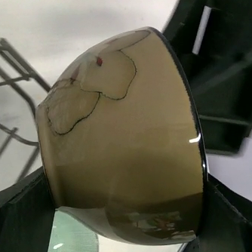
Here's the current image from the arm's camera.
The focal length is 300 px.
Q: Identify the one closer to the camera: pixel (122, 112) or pixel (56, 225). Use a full sentence.
A: Looking at pixel (122, 112) and pixel (56, 225), the camera sits closer to pixel (122, 112).
Q: Distance from camera: which is greater, pixel (130, 90) or pixel (250, 8)? Use a full sentence.
A: Given pixel (130, 90) and pixel (250, 8), the farther one from the lens is pixel (250, 8).
Q: Which is further off, the olive-brown bowl at pixel (125, 136) or pixel (24, 38)? Use a full sentence.
A: Ranking the olive-brown bowl at pixel (125, 136) and pixel (24, 38) by depth, the farther comes out as pixel (24, 38).
Q: Am I right that pixel (192, 105) is closer to the camera than pixel (12, 74), or not?
A: Yes.
Q: For the log: distance between the olive-brown bowl at pixel (125, 136) and pixel (192, 105)? Use a full sentence.
A: The straight-line distance between the olive-brown bowl at pixel (125, 136) and pixel (192, 105) is 0.027 m.
Q: What's the spatial distance between pixel (56, 225) and pixel (24, 38)? Use a full sentence.
A: The distance separating pixel (56, 225) and pixel (24, 38) is roughly 0.224 m.
